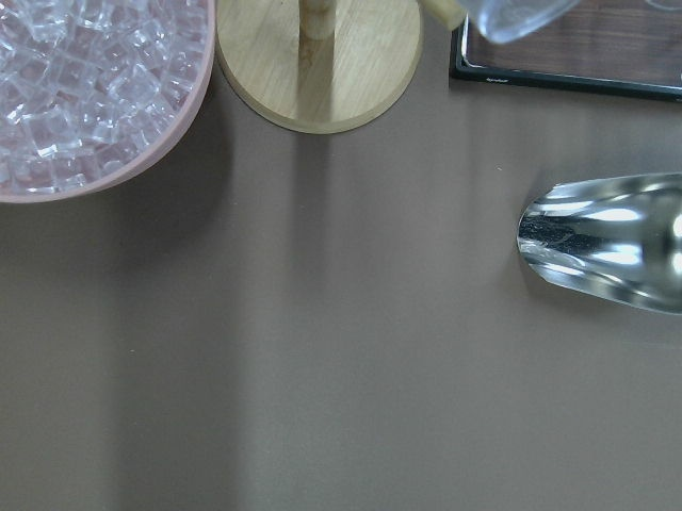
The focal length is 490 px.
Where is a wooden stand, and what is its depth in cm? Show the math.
Pixel: (321, 66)
Endpoints: (222, 66), (415, 66)
Size in pixels = 415 - 222 = 193 px
Real size ≈ 13.7 cm
Distance = focal length × real size / size in pixels = 490 × 13.7 / 193 = 34.8 cm
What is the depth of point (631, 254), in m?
0.346
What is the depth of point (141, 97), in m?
0.289
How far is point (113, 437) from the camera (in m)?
0.352
